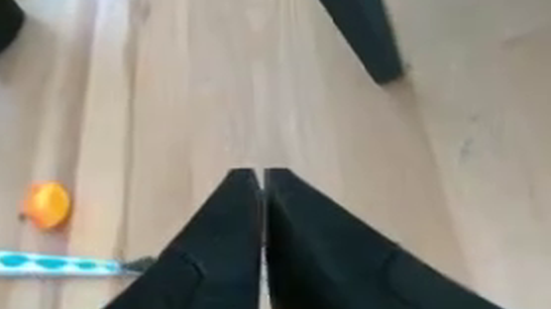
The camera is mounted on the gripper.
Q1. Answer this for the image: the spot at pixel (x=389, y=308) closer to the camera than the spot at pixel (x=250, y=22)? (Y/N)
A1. Y

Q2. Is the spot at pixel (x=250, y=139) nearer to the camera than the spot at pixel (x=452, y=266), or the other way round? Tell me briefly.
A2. The spot at pixel (x=452, y=266), I think.

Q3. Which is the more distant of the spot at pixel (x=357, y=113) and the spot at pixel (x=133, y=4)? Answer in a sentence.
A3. The spot at pixel (x=133, y=4) is further away.

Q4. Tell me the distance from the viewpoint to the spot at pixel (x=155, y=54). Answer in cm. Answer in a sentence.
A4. That's 47.0 centimeters.

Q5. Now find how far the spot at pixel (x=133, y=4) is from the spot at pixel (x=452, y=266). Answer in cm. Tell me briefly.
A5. Somewhere around 34.2 centimeters.

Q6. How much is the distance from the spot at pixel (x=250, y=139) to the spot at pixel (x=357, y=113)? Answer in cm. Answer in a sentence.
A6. My estimate is 6.6 centimeters.

